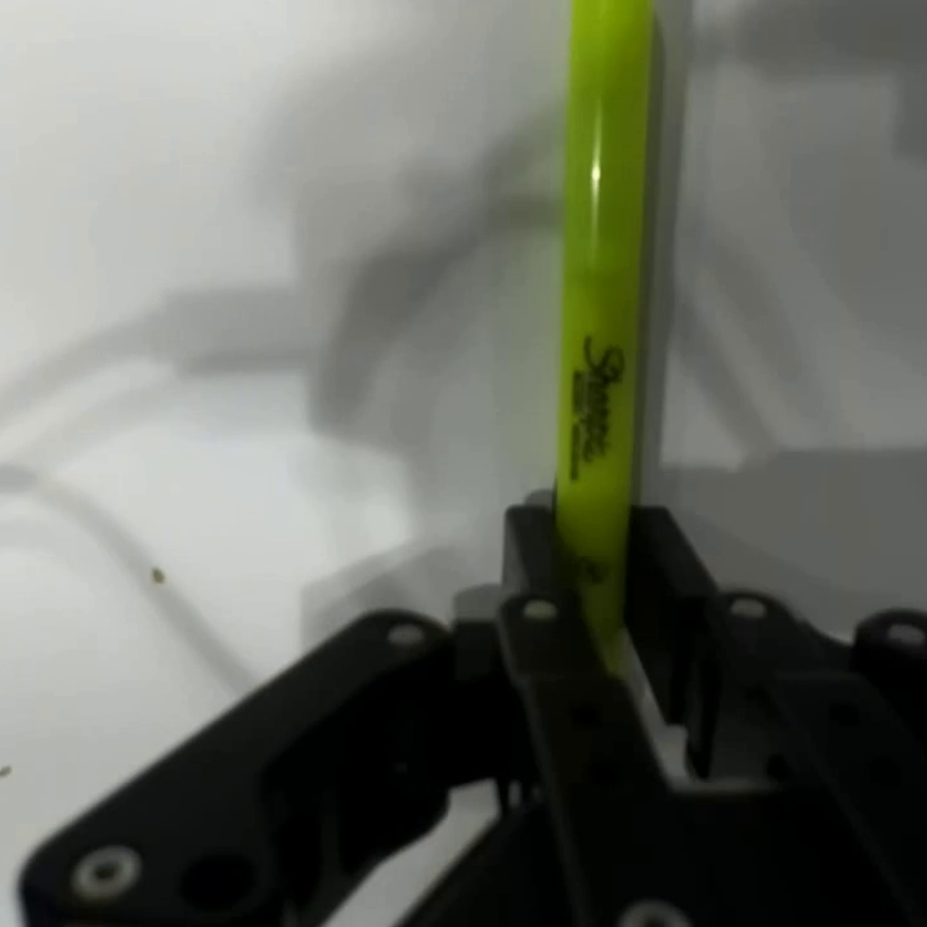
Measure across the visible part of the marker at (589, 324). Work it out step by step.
Actual size: about 1.3 cm
Edges: (561, 324), (640, 326)
Size in pixels = sqrt((640 - 561)^2 + (326 - 324)^2) = 79 px
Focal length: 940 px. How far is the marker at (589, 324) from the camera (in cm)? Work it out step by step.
Depth = focal length * actual size / size in pixels = 940 * 1.3 / 79 = 15.5 cm
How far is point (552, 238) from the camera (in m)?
0.158
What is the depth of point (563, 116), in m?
0.153
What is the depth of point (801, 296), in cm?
16.0
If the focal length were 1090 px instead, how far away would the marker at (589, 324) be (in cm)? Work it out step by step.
Depth = focal length * actual size / size in pixels = 1090 * 1.3 / 79 = 17.9 cm
